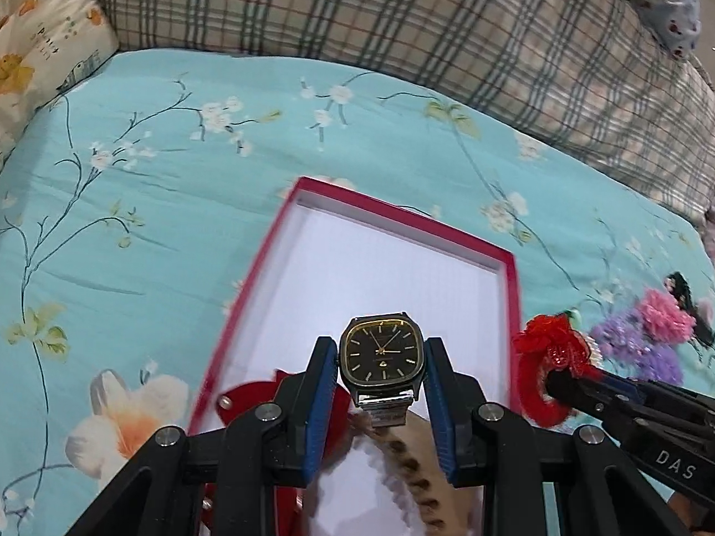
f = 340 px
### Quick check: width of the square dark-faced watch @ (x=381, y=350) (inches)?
1.1 inches

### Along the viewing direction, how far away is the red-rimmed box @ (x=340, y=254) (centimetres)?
27.8 centimetres

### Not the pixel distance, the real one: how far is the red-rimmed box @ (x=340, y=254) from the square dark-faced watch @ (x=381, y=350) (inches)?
6.8 inches

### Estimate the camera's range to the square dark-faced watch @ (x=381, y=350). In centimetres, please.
11.3 centimetres

